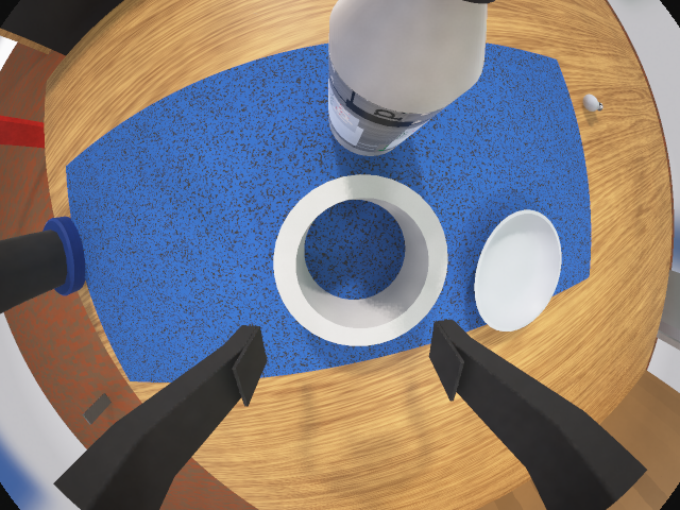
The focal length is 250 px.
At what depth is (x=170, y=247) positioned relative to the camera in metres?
0.180

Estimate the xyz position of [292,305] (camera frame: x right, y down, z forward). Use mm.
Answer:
(-27, 29, 143)

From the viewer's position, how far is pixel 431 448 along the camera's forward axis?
9.63 inches

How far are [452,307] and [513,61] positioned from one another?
9.90 inches

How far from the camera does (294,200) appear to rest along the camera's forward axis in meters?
0.178

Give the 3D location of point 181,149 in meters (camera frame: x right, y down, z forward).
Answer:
(-0.128, -0.085, 0.165)

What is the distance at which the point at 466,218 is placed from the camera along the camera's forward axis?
18.6cm

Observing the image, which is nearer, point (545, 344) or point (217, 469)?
point (545, 344)

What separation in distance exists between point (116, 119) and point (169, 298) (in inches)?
7.33

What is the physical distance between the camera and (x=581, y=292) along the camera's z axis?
0.212 metres

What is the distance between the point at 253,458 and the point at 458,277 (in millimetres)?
319

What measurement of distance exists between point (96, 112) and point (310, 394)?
37.2cm

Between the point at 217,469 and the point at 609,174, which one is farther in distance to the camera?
the point at 217,469

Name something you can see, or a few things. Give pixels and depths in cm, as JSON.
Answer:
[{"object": "bottle", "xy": [400, 66], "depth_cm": 5.8}, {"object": "bowl", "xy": [517, 271], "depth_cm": 19.3}]

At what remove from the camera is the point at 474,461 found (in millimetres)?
263

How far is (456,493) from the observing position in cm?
28.8

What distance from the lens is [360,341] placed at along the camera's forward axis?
0.490 feet

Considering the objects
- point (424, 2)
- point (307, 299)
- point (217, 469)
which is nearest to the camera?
point (424, 2)
